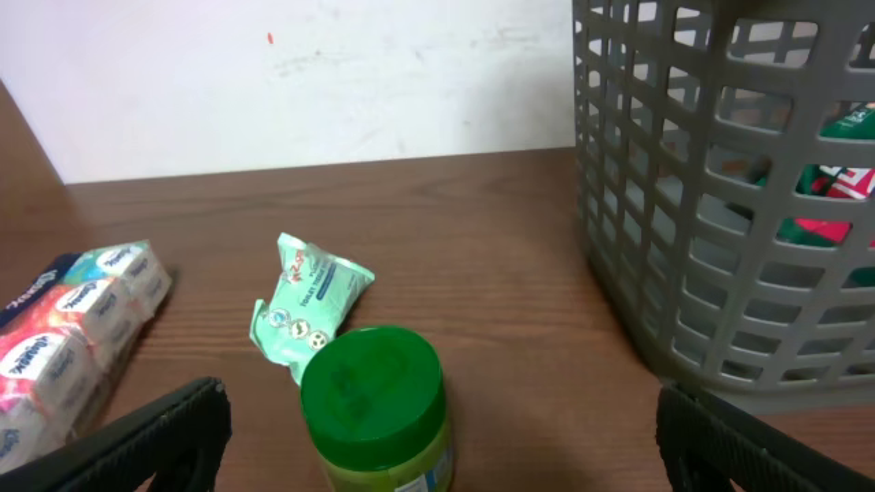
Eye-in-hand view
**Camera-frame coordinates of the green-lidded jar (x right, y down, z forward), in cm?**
(-3.1, 6.3, 20.3)

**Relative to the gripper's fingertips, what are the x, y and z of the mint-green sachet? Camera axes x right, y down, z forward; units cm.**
(-8.8, -0.7, 24.3)

